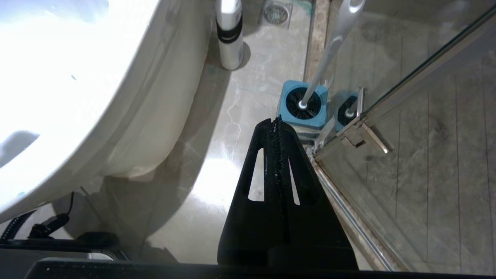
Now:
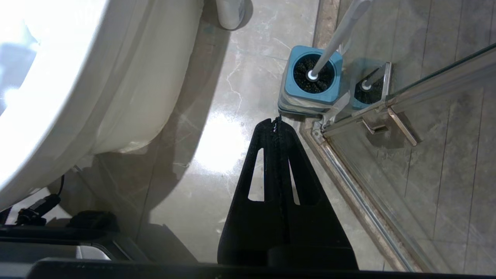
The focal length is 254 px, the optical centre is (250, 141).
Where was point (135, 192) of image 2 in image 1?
[138, 215]
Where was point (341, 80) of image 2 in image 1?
[327, 108]
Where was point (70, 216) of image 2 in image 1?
[72, 238]
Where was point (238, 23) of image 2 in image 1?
[238, 64]
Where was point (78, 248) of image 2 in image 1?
[89, 254]
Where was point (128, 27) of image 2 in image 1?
[152, 59]
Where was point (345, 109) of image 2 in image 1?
[331, 133]
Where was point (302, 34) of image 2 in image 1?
[294, 74]
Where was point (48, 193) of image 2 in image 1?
[54, 214]
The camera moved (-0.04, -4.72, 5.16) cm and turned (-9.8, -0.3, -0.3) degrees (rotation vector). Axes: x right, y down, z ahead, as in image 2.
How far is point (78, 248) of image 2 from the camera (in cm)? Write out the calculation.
In image 1: (89, 254)
Lens distortion: small
Corrected for the turn = (89, 254) rotated by (9.8, 0.3, 0.3) degrees = (100, 204)
Shift in y = 204 - 248 = -44 px
Pixels from centre = 204 - 141 = 63 px
Depth = (focal length × move down - pixels from centre × move ahead) / shift = (254 × (-4.72) - 63 × 5.16) / (-44) = (-1198.88 - 325.08) / (-44) = -1523.96 / (-44) = 34.6 cm
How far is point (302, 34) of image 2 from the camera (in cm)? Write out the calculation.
In image 1: (294, 74)
Lens distortion: small
Corrected for the turn = (294, 74) rotated by (9.8, 0.3, 0.3) degrees = (299, 25)
Shift in y = 25 - 34 = -9 px, too small to triangulate
Depth ≈ 66.9 cm
